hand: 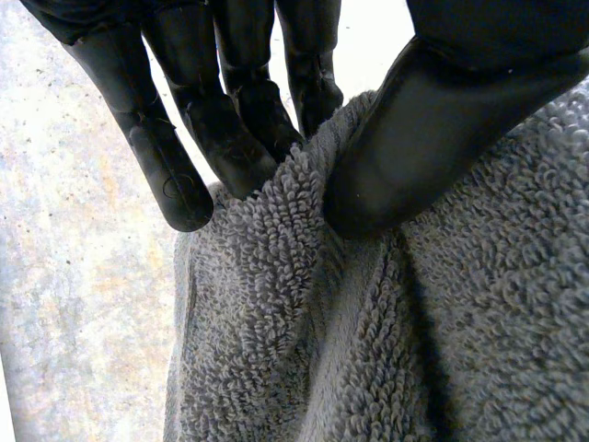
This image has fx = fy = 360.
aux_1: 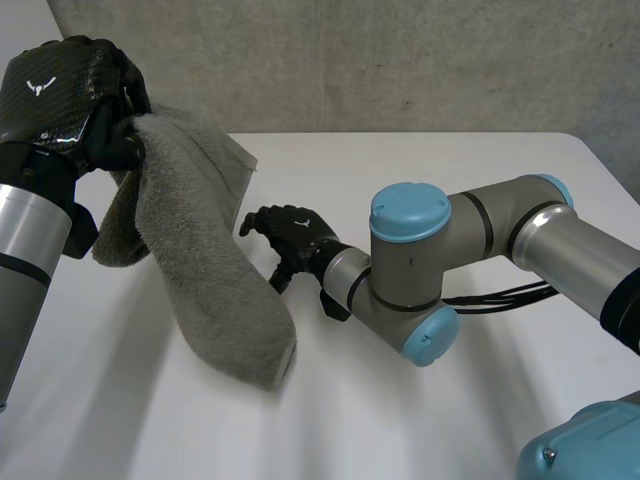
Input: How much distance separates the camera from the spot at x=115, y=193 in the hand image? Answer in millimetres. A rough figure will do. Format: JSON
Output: {"estimate_mm": 673}
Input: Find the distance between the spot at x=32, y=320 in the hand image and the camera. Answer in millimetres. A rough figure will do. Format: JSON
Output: {"estimate_mm": 610}
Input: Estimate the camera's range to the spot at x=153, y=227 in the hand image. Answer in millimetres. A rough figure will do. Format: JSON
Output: {"estimate_mm": 672}
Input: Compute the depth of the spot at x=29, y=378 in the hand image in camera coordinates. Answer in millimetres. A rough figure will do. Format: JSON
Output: {"estimate_mm": 592}
